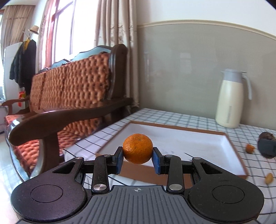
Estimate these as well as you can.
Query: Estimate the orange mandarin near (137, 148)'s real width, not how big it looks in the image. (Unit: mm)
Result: Roughly 33 millimeters.
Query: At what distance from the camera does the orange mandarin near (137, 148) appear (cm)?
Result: 13.5 centimeters.
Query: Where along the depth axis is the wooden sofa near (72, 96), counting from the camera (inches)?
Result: Around 32.0 inches.
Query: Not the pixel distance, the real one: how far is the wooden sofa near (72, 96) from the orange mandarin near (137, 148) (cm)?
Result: roughly 83.8 centimeters
